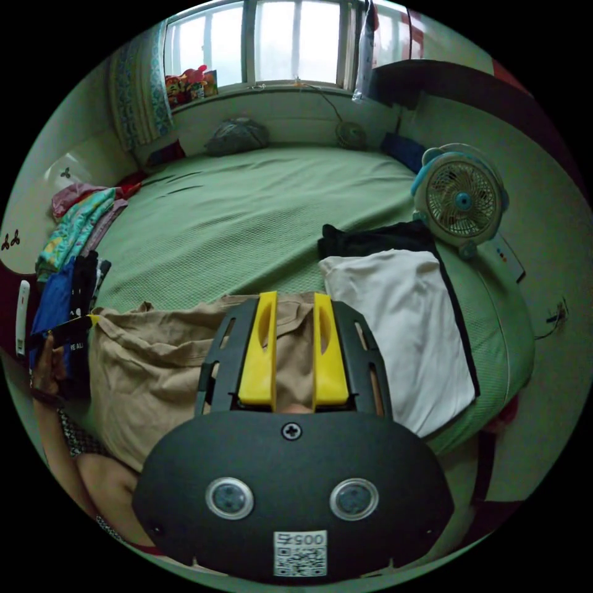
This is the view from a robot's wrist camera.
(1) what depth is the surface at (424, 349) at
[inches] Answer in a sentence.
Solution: The surface at (424, 349) has a depth from the camera of 9.9 inches.
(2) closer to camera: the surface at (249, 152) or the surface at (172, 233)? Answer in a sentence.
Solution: In the depth comparison of the surface at (249, 152) and the surface at (172, 233), the closer one is the surface at (172, 233).
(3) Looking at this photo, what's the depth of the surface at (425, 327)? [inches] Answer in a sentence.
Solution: The estimated depth of the surface at (425, 327) from the camera is 10.5 inches.
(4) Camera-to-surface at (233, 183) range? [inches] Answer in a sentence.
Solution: In this image, the depth of the surface at (233, 183) is roughly 25.0 inches.
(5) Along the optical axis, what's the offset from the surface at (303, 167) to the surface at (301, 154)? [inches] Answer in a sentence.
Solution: Taking the surface at (303, 167) as the reference, the surface at (301, 154) is farther away by 5.4 inches.
